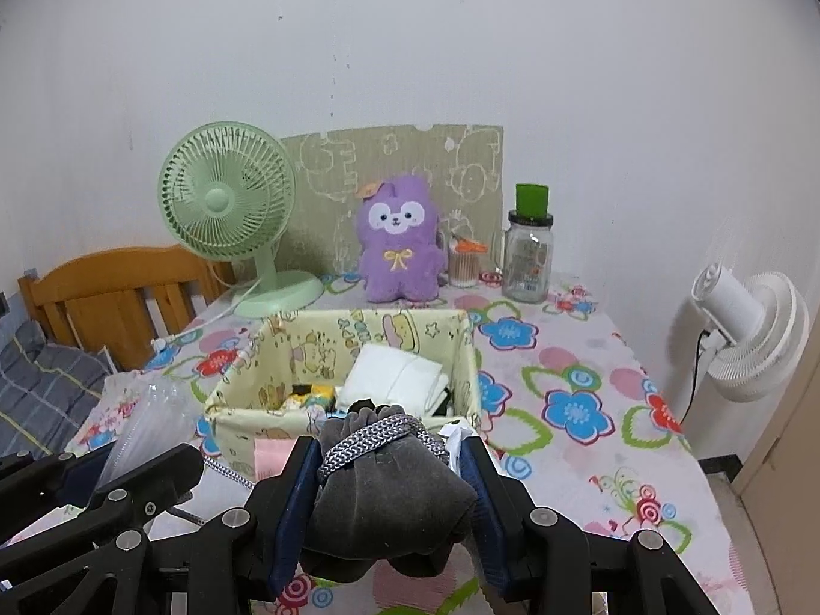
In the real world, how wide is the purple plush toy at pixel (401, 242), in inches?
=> roughly 5.0 in
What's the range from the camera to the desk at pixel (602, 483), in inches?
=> About 10.5 in from the camera.
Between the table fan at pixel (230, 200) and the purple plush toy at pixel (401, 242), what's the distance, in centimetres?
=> They're about 26.5 cm apart.
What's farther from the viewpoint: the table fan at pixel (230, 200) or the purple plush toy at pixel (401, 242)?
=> The purple plush toy, it's more distant.
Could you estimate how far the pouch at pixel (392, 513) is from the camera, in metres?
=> It's about 0.090 m away.
